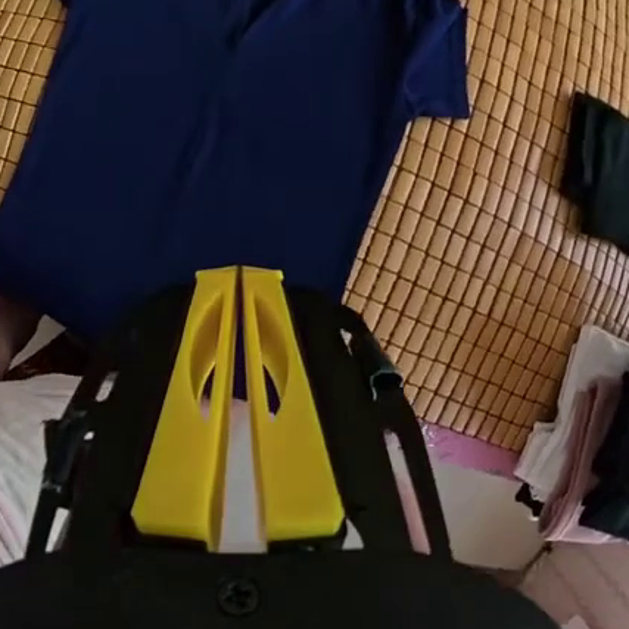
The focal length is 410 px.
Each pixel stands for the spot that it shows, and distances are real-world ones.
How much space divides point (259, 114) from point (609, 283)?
1.824 feet

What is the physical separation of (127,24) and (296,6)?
210mm

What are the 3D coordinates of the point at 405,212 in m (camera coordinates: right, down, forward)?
(0.113, -0.120, 0.487)

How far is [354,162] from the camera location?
1.481 feet

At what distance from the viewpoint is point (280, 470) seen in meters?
0.07

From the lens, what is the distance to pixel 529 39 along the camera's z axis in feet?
1.50

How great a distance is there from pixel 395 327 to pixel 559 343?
0.26 metres

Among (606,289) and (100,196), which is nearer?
(100,196)

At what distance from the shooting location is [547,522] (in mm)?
536

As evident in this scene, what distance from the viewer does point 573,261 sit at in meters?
0.53

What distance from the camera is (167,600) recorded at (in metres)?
0.04

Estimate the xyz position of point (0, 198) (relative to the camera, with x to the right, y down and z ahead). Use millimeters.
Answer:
(-401, -145, 413)

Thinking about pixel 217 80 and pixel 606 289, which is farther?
pixel 606 289

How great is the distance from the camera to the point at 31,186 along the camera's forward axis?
41.0 cm

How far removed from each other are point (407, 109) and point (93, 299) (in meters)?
0.45

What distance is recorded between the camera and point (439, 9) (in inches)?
16.25

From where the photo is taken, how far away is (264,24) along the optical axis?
41.1 cm

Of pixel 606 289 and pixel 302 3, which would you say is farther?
pixel 606 289

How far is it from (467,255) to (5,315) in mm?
624

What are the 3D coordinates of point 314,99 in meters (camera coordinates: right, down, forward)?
(0.006, -0.247, 0.436)

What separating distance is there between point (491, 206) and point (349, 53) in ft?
0.85
